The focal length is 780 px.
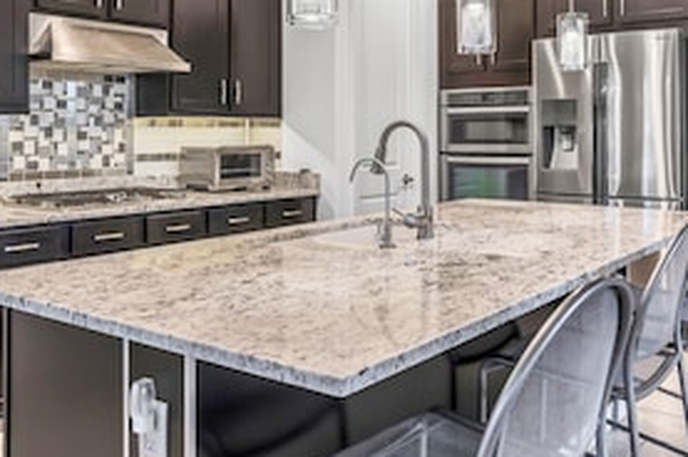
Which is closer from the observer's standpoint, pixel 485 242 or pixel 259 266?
pixel 259 266

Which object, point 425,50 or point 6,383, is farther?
point 425,50

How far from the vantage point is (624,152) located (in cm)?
454

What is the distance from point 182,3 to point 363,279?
2.96 meters

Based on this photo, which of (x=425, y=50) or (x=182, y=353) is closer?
(x=182, y=353)

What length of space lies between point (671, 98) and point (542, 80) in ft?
2.76

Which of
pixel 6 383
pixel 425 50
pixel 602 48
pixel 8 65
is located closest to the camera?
pixel 6 383

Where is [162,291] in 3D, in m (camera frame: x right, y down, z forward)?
(-0.38, 0.13, 1.72)

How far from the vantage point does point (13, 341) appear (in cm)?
188

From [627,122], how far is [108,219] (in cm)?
295

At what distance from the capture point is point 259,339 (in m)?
1.33

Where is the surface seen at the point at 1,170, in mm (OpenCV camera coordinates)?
(-1676, -307, 3982)

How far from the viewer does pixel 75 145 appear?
4.28 m

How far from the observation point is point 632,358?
1.89 metres

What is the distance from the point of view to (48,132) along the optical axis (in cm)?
415

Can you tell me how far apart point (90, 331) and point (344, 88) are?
3.29m

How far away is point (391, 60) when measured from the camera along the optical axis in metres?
5.27

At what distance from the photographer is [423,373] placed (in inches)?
85.8

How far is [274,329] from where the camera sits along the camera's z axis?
4.59 feet

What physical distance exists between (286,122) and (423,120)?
113cm

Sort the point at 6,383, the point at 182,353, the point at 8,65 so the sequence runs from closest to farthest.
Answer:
the point at 182,353 → the point at 6,383 → the point at 8,65

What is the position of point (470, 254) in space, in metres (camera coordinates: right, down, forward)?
(0.36, 0.07, 2.16)

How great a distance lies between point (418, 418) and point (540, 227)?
3.63ft
